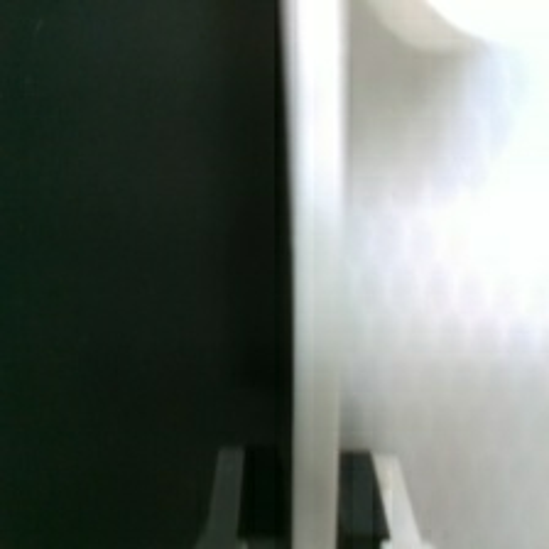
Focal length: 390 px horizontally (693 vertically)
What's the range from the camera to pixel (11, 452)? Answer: 0.116 m.
